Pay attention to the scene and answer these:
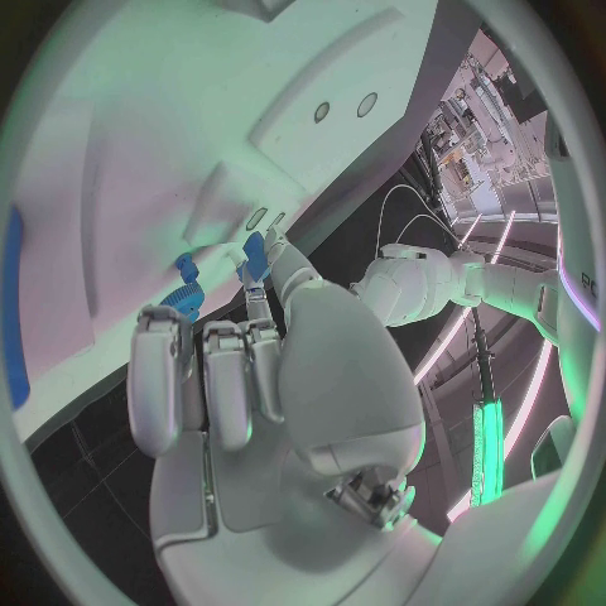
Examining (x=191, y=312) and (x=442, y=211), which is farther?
(x=442, y=211)

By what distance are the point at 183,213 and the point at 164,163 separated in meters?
0.034

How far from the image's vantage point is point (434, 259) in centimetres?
22.2

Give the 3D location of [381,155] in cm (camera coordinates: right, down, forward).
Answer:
(15.1, -21.2, 24.1)

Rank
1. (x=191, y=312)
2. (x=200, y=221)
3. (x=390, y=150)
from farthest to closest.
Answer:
(x=390, y=150)
(x=191, y=312)
(x=200, y=221)

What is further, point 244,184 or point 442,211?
point 442,211

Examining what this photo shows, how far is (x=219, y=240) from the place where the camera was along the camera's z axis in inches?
4.89

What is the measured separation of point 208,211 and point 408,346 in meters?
1.391

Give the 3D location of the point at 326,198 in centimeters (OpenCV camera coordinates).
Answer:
(4.6, -13.7, 25.7)

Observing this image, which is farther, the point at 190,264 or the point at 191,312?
the point at 191,312

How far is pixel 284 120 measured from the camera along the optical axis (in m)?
0.072

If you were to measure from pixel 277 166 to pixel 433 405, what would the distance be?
2.962m

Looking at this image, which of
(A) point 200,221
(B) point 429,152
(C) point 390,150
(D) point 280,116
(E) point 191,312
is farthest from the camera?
(B) point 429,152

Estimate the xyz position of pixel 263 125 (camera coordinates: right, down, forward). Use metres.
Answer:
(-0.018, -0.076, 0.071)

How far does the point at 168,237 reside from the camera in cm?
8.6

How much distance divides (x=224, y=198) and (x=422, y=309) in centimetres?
28.2

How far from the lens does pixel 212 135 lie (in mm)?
59

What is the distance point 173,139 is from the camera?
4.6cm

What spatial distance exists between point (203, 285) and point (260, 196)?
0.116 m

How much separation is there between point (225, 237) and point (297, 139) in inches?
3.21

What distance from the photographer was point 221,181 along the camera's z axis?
82mm

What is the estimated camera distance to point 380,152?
22.1cm

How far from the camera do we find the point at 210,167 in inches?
2.85
